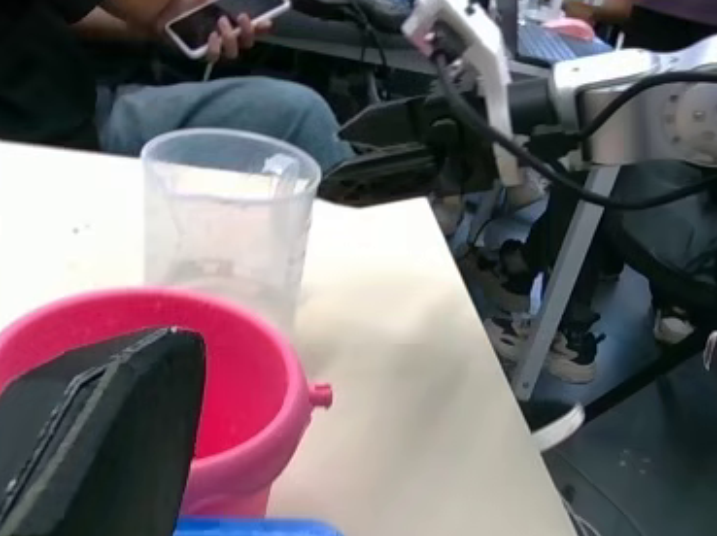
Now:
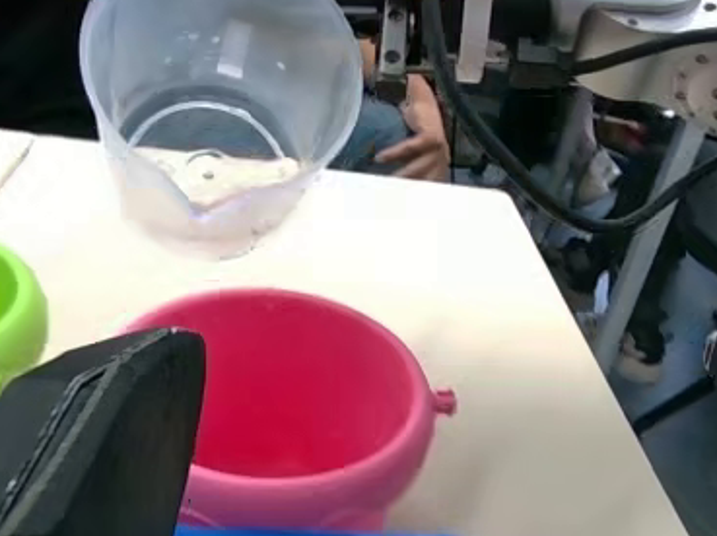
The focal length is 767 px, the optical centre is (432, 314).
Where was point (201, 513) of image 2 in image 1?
hidden
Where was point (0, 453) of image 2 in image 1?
on the gripper
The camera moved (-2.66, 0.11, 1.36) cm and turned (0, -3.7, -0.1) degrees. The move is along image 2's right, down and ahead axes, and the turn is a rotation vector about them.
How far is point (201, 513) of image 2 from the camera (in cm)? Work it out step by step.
Match in image 1: hidden, so can't triangulate
Estimated depth ≈ 23.4 cm
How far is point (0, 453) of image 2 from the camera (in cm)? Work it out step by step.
Match in image 1: it moves with the camera, so can't triangulate
Estimated depth ≈ 6.2 cm
